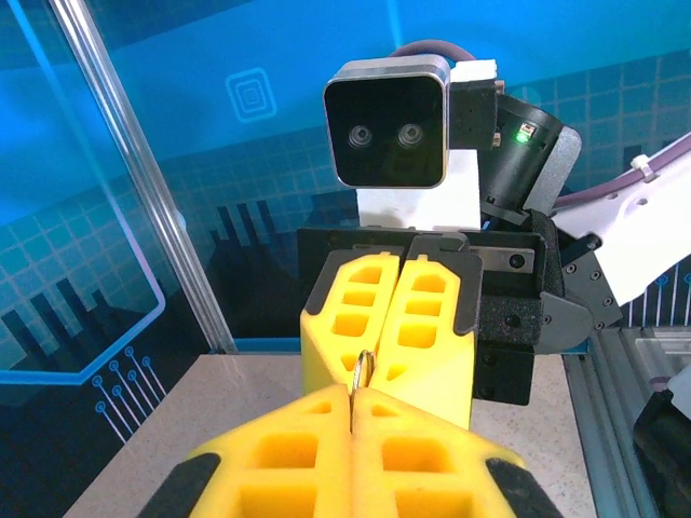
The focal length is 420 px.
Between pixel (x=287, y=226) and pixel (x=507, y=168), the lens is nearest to pixel (x=507, y=168).
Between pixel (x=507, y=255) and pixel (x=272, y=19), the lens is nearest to pixel (x=507, y=255).
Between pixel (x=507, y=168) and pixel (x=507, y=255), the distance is 7.1 centimeters.
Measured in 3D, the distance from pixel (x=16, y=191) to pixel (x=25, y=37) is 23.3 centimeters.
